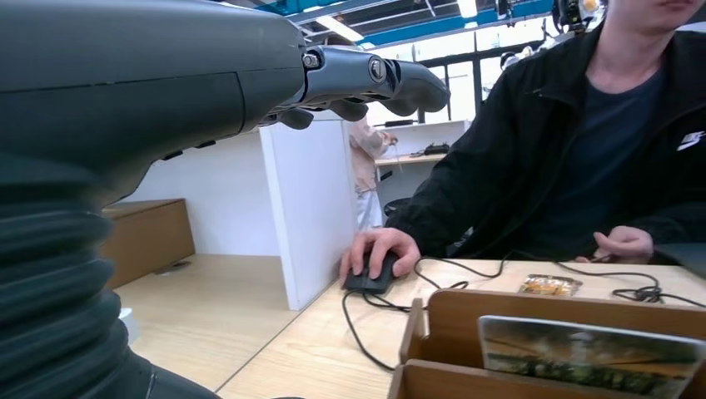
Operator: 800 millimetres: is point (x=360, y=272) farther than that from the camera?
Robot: no
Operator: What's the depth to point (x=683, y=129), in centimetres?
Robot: Maybe 63 centimetres.
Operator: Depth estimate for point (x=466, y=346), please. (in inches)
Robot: Estimated at 6 inches.
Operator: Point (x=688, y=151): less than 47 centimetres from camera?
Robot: no
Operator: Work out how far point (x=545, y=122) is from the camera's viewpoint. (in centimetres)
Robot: Point (x=545, y=122) sits about 71 centimetres away.
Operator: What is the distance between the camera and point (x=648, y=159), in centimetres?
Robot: 67 centimetres, roughly.
